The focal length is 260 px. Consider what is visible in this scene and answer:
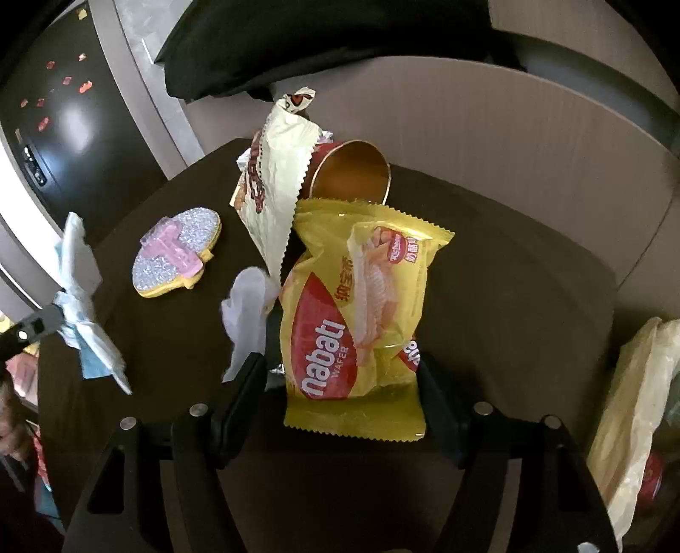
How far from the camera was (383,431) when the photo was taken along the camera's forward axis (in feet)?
0.303

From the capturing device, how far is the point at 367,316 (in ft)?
0.340

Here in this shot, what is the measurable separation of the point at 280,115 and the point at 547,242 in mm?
195

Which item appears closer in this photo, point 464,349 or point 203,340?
point 464,349

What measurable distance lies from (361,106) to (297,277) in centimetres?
20.7

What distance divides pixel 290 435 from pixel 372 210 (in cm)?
11.2

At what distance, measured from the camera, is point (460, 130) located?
0.165 metres

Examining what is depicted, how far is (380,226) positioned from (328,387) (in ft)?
0.232

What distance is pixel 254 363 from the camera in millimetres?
101

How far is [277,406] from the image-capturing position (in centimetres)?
12.0

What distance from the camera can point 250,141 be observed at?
364 mm

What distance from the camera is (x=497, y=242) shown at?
153 millimetres

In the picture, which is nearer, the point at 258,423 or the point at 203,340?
the point at 258,423

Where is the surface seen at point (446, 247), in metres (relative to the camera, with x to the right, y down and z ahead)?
(0.069, -0.026, 0.159)

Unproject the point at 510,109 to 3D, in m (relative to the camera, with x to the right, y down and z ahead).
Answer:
(0.118, -0.124, 0.120)

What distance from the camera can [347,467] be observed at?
0.320 feet

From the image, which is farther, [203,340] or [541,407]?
[203,340]
